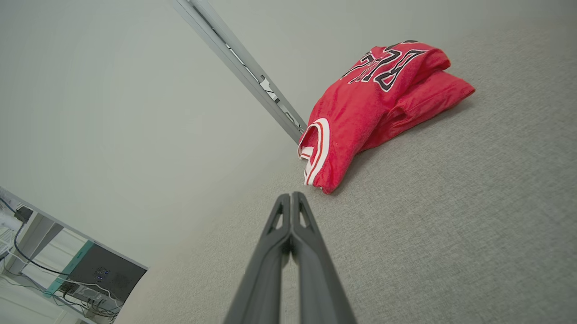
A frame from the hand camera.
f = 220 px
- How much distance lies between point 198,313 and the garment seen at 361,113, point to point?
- 0.337 metres.
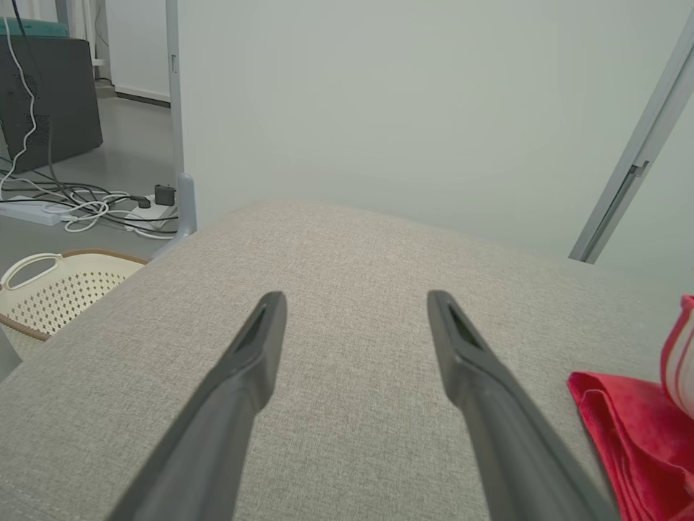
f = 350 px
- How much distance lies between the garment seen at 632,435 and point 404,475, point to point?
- 0.146 metres.
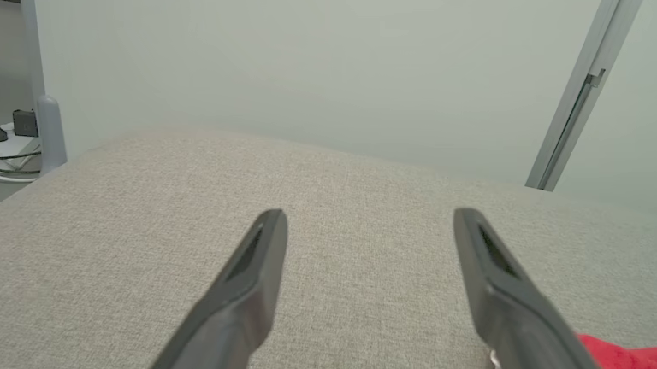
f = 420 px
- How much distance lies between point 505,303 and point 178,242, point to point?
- 0.282 metres.
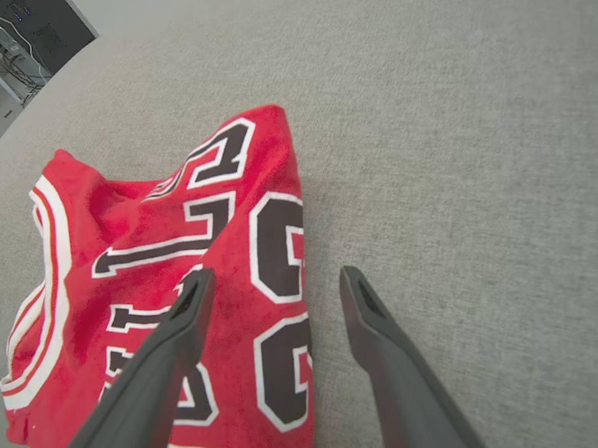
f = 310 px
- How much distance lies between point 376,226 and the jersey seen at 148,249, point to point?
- 0.101 metres.
